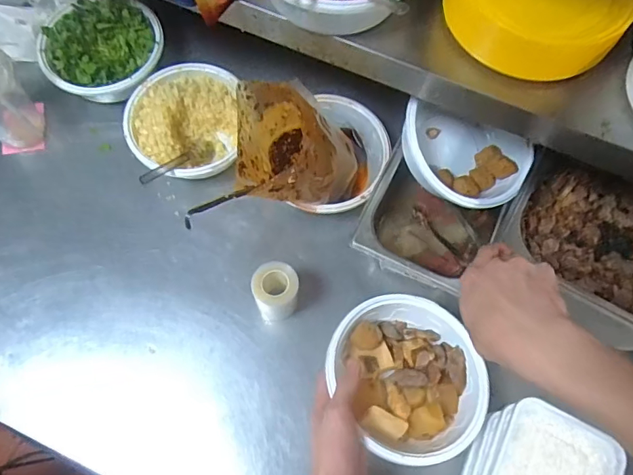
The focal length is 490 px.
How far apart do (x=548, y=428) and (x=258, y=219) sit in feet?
1.39

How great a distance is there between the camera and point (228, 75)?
27.45 inches

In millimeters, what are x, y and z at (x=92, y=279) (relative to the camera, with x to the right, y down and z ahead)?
(-298, 56, 647)

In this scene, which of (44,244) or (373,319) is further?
(44,244)

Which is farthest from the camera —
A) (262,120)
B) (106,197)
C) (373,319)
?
(106,197)

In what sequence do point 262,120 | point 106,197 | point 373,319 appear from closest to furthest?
1. point 373,319
2. point 262,120
3. point 106,197

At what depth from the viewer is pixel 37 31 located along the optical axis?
0.71m

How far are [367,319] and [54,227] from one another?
1.486 ft

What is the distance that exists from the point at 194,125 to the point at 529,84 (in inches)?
17.33

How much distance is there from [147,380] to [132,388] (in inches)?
0.75

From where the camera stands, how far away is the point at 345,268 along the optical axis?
0.65 metres

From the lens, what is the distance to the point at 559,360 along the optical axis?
13.14 inches

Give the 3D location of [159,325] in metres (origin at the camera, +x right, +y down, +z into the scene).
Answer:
(-0.200, 0.112, 0.621)

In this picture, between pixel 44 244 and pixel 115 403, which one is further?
pixel 44 244

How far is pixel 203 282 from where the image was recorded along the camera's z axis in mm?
639

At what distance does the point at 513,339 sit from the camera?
358 mm

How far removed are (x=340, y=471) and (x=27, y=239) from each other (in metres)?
0.52

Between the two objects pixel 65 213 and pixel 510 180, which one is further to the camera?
pixel 65 213

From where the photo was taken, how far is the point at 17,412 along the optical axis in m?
0.58

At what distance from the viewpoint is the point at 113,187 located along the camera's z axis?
691 mm

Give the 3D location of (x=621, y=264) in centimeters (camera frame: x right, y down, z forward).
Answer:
(40.3, 3.5, 64.4)

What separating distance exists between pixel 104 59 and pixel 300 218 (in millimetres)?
371

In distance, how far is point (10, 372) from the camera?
0.60 m
